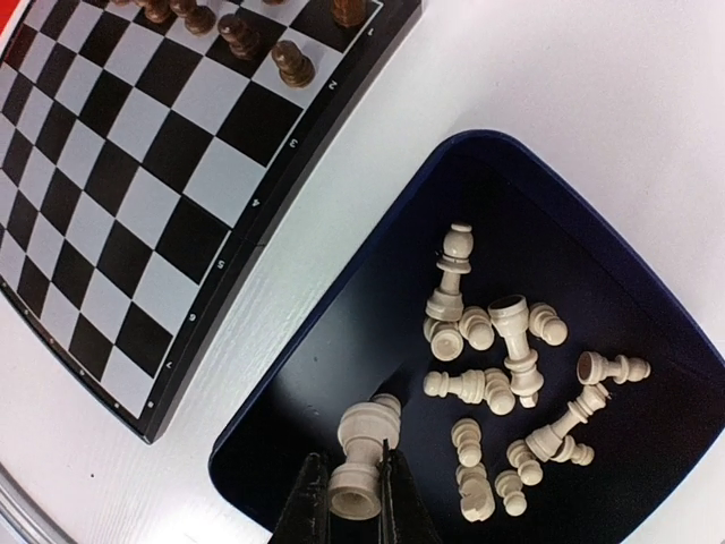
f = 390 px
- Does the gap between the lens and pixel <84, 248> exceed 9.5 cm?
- Yes
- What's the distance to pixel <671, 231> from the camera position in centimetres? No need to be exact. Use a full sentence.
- The camera sees pixel <671, 231> at a depth of 16 cm.
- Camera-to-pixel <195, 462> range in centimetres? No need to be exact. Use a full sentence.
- Measured from the camera, pixel <195, 462> is 21 cm away.
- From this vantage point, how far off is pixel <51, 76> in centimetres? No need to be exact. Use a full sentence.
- Seen from the camera, pixel <51, 76> lies at a depth of 18 cm.
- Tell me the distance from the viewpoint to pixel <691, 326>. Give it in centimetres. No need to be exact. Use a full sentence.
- The range from the camera to pixel <691, 326> is 11 cm.
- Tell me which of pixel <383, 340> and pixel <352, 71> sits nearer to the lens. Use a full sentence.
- The nearer to the camera, of pixel <383, 340> and pixel <352, 71>, is pixel <352, 71>.
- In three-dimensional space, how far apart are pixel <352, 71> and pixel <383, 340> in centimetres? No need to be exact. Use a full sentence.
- The 3D distance between pixel <352, 71> and pixel <383, 340> comes to 13 cm.
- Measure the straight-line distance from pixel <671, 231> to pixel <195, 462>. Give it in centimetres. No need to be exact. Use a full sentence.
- As the crow flies, pixel <671, 231> to pixel <195, 462> is 31 cm.
